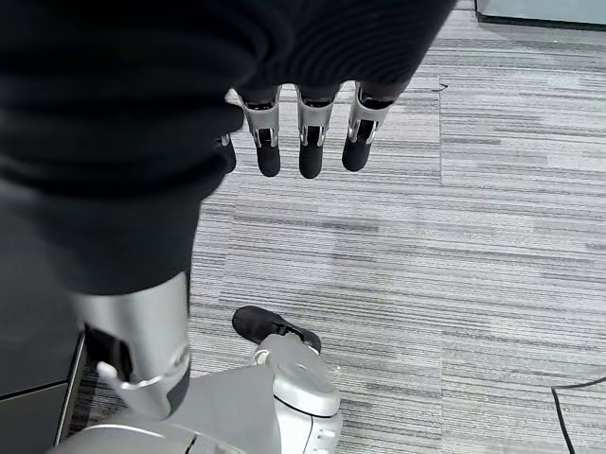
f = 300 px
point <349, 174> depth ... 67cm
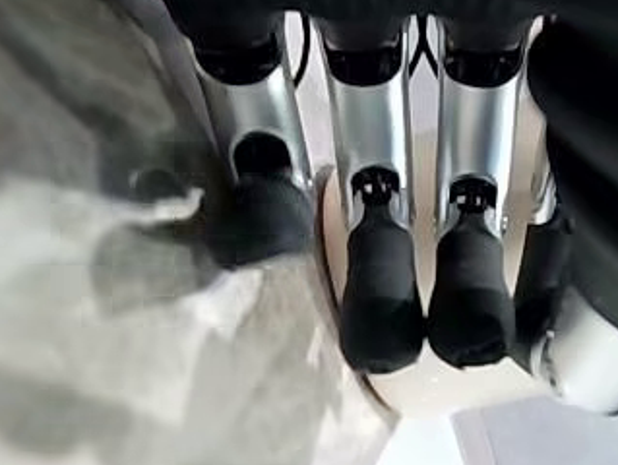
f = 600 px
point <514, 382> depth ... 19cm
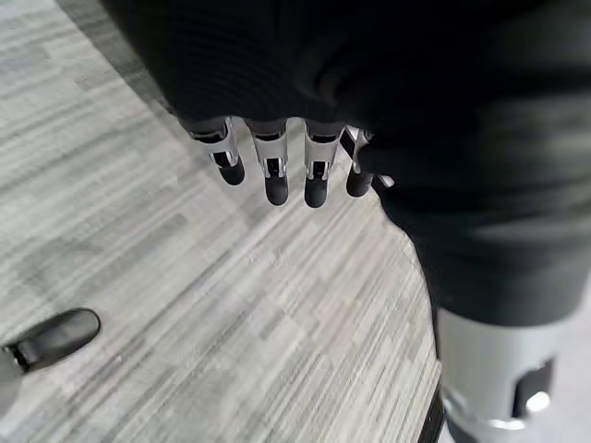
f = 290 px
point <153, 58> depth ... 7cm
